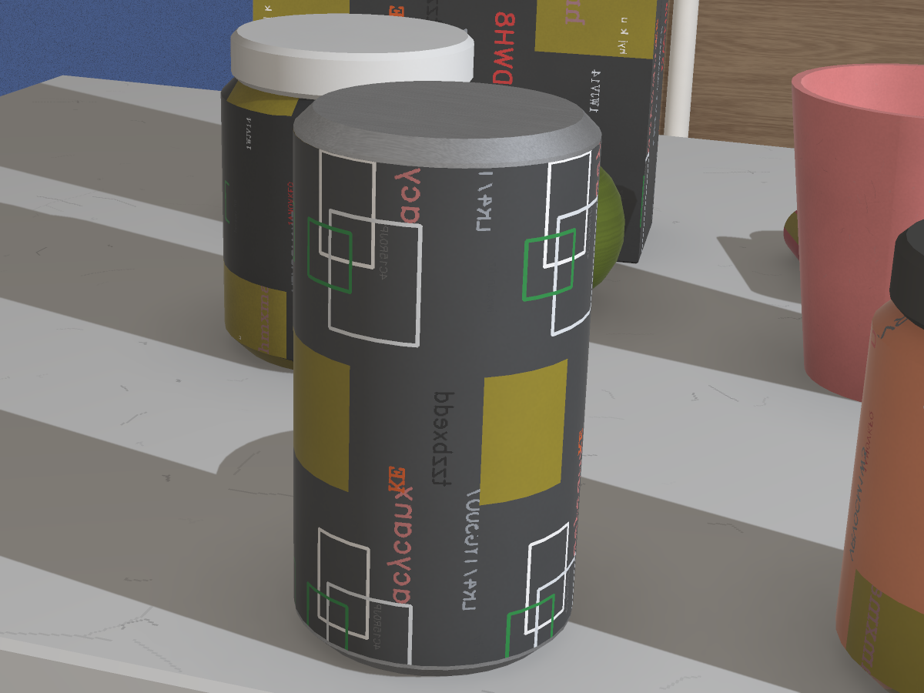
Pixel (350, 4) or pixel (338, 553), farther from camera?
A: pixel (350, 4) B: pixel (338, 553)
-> A
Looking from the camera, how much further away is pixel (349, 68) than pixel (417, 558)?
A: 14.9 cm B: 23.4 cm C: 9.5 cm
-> A
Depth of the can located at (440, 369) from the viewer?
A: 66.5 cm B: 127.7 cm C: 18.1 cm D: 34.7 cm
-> D
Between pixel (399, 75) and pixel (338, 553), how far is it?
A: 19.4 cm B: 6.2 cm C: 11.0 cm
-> A
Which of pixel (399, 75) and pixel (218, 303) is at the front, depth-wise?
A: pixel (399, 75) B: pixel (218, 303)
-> A
